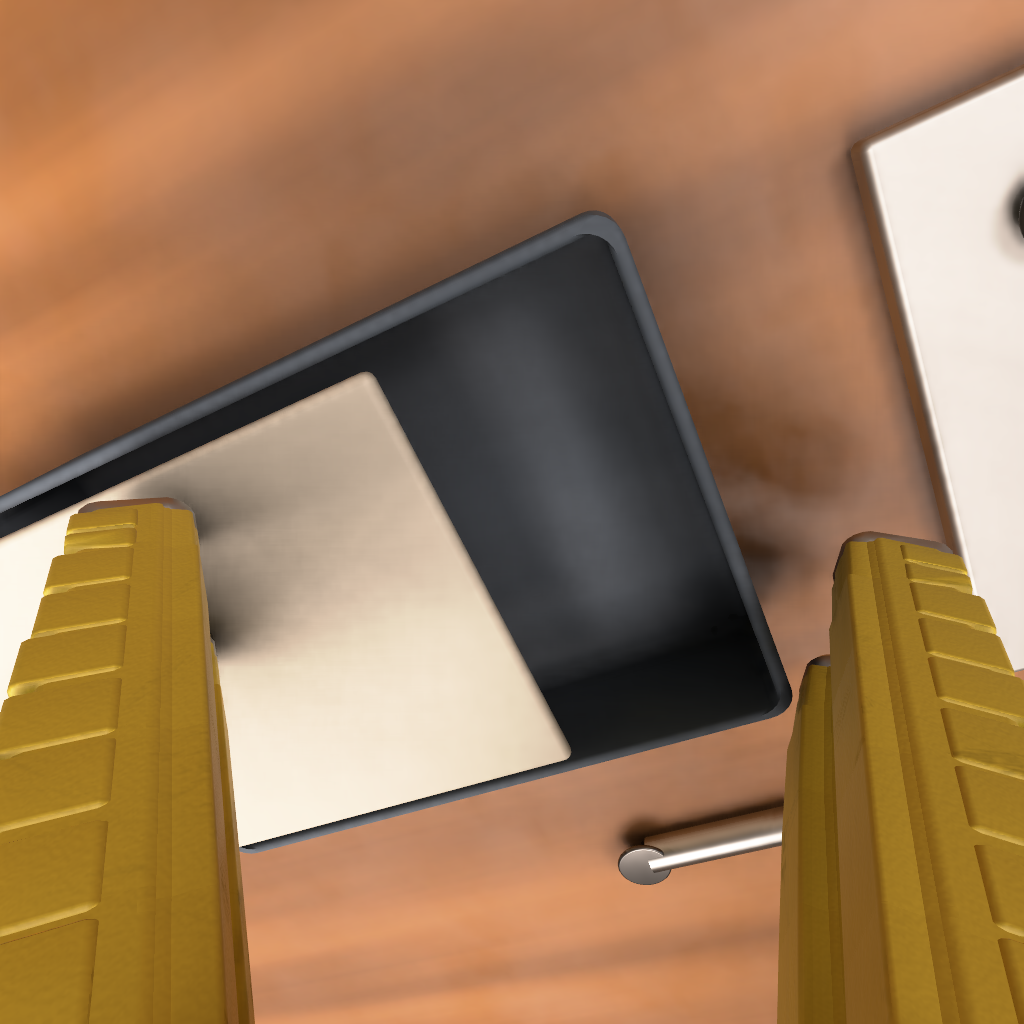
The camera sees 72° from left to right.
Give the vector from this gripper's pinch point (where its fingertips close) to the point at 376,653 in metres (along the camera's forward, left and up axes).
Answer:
(0.004, 0.030, -0.011)

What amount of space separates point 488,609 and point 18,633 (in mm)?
107

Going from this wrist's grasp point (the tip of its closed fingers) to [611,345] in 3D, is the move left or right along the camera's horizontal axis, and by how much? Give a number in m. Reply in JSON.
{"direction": "right", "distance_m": 0.020}

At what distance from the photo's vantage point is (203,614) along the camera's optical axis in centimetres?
10.2

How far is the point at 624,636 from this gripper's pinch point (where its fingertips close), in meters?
0.050

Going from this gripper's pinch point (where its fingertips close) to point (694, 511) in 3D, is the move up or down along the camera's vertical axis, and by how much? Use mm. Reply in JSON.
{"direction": "up", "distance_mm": 19}

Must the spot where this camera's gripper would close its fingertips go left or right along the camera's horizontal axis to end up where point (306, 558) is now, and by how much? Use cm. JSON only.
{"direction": "left", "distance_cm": 4.3}

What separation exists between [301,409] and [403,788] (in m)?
0.092

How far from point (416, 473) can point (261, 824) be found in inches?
4.16

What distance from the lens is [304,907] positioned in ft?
0.817

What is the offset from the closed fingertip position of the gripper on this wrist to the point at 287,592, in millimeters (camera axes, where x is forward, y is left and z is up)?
(0, 48, 3)

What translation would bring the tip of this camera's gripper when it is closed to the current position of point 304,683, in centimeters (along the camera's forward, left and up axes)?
(0.9, 4.7, -1.8)

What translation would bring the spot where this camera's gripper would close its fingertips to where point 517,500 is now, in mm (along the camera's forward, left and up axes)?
(26, 0, 22)

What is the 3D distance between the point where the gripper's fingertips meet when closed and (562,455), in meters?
0.040

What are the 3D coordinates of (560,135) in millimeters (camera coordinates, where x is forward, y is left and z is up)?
(141, -10, 75)

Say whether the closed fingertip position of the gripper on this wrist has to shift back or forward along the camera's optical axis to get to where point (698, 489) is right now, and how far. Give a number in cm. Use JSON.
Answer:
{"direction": "forward", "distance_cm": 1.8}

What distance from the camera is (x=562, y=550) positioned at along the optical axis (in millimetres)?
176

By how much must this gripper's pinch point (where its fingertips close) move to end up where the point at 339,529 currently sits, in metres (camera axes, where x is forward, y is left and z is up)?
(-0.008, 0.035, 0.016)

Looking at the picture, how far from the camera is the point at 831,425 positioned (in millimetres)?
159

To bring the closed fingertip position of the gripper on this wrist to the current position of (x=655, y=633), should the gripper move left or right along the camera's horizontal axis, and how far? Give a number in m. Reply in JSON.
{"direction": "right", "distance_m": 0.036}
